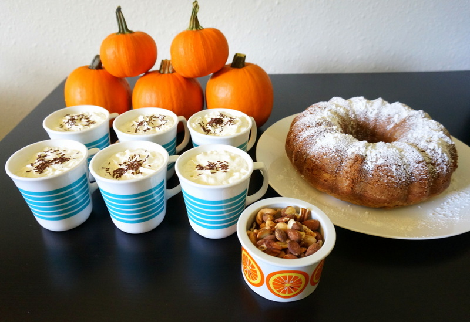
Please estimate the real-world length of the bundt cake, taking its longest visible dimension.
A: 210 millimetres
B: 96 millimetres
-> A
Where along the depth axis is the small bowl, counting from the camera?
A: 428 millimetres
B: 1381 millimetres
C: 934 millimetres
D: 632 millimetres
-> A
Please work out how wide the small bowl is.
A: 100 millimetres
B: 171 millimetres
-> A
how wide would u say the white mug at x=218, y=197 is
A: 128 millimetres
B: 87 millimetres
C: 60 millimetres
-> B
The small orange pumpkin at x=241, y=90 — how wide is it in reality?
A: 99 millimetres
B: 271 millimetres
C: 164 millimetres
-> A
